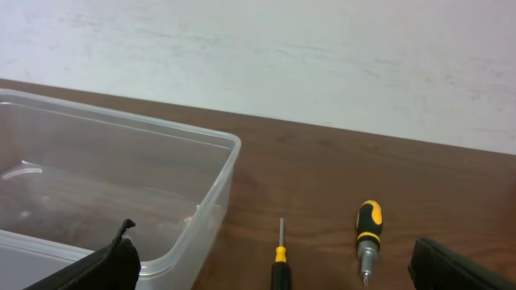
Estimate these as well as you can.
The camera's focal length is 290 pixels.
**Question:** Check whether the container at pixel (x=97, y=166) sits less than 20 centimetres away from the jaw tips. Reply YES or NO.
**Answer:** NO

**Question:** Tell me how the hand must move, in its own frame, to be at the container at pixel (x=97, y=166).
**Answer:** left 21.9 centimetres, down 8.5 centimetres, forward 24.3 centimetres

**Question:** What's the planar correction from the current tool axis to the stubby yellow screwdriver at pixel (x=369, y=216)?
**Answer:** right 11.6 centimetres, down 13.6 centimetres

